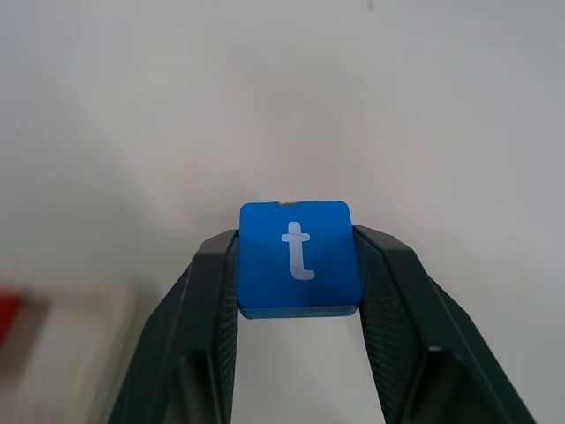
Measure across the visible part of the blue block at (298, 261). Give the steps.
Real size ≈ 3.3 cm
Endpoints: (297, 202), (300, 315)
Apparent size = √((300 - 297)² + (315 - 202)²) = 113 px
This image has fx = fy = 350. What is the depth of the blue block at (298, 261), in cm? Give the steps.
Depth = focal length × real size / apparent size = 350 × 3.3 / 113 = 10.2 cm
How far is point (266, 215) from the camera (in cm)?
10.4
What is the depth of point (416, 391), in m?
0.062
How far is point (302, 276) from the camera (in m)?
0.092
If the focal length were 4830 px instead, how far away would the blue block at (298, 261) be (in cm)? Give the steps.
Depth = focal length × real size / apparent size = 4830 × 3.3 / 113 = 141.1 cm
